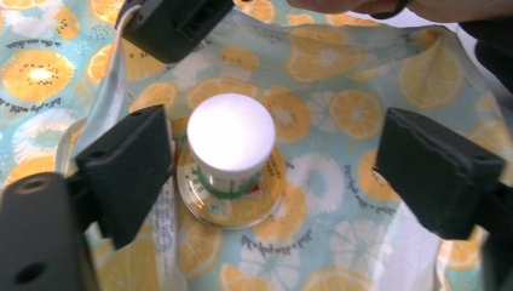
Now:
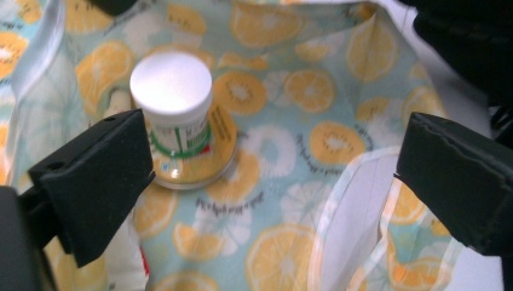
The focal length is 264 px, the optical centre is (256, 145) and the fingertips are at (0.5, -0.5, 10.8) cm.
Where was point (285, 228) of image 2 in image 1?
[336, 273]
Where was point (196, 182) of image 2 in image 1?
[245, 224]
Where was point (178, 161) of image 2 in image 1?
[226, 202]
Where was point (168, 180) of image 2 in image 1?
[216, 219]
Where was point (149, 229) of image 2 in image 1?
[194, 270]
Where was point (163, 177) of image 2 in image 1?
[211, 217]
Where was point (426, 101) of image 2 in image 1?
[495, 135]
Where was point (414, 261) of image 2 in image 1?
out of view
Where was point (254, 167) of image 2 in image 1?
[301, 202]
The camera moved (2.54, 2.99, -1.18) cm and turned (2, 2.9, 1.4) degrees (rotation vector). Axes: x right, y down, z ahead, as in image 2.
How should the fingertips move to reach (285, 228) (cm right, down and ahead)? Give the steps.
Match in image 1: (336, 273)
Lens distortion: small
With the camera's turn undone = (336, 273) rotated by (-2, -2.9, -1.4) degrees = (326, 281)
Parallax in y = 281 − 228 = 53 px
Pixels from centre = 281 − 145 = 136 px
Depth = (focal length × move down − pixels from centre × move ahead) / parallax = (264 × 2.99 − 136 × (-1.18)) / 53 = (789.36 − (-160.48)) / 53 = 949.84 / 53 = 17.9 cm
Right of the camera = (x − centre x) × depth / focal length = (285 − 256) × 17.9 / 264 = 2.0 cm
Down from the camera = (y − centre y) × depth / focal length = (228 − 145) × 17.9 / 264 = 5.6 cm
Offset = (right, down, depth) − fingertips = (2.0, 5.6, 17.9) − (0.5, -0.5, 10.8) = (1.5, 6.1, 7.1) cm
Between the fingers? no
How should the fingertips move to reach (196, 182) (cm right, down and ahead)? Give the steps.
Match in image 1: (245, 224)
Lens distortion: small
With the camera's turn undone = (245, 224) rotated by (-2, -2.9, -1.4) degrees = (233, 235)
Parallax in y = 235 − 182 = 53 px
Pixels from centre = 235 − 145 = 90 px
Depth = (focal length × move down − pixels from centre × move ahead) / parallax = (264 × 2.99 − 90 × (-1.18)) / 53 = (789.36 − (-106.2)) / 53 = 895.56 / 53 = 16.9 cm
Right of the camera = (x − centre x) × depth / focal length = (196 − 256) × 16.9 / 264 = -3.8 cm
Down from the camera = (y − centre y) × depth / focal length = (182 − 145) × 16.9 / 264 = 2.4 cm
Offset = (right, down, depth) − fingertips = (-3.8, 2.4, 16.9) − (0.5, -0.5, 10.8) = (-4.3, 2.9, 6.1) cm
Between the fingers? no
